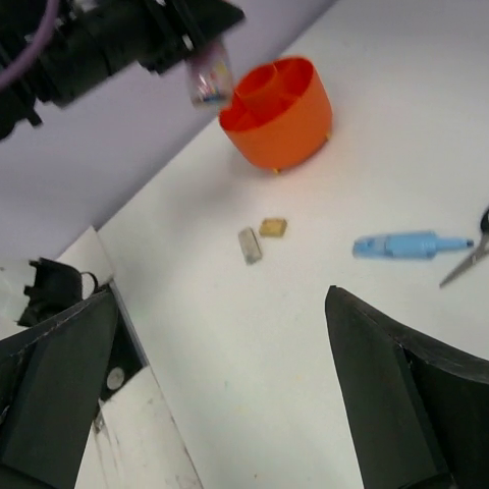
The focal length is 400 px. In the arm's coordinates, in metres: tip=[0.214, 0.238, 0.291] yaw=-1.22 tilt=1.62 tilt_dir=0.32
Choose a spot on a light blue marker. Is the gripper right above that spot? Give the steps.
Light blue marker: at (421, 245)
Going straight down, the gripper lands at: (396, 468)
Offset right in the image: about 0.082 m
Offset up in the image: about 0.185 m
Image right, in the arm's axes = (cos(yaw), sin(yaw)) = (cos(-1.22), sin(-1.22)) = (0.344, -0.939)
Image up, in the arm's axes = (-sin(yaw), cos(yaw)) = (0.939, 0.344)
Move = offset right * image right + offset up * image up = 0.082 * (0.344, -0.939) + 0.185 * (0.939, 0.344) = (0.202, -0.013) m
Goal = tip + move = (0.214, 0.238) + (0.202, -0.013) = (0.416, 0.225) m
Length of the move = sqrt(0.202^2 + (-0.013)^2) = 0.202 m
Lined up (within 0.02 m)? 0.202 >= 0.02, so no
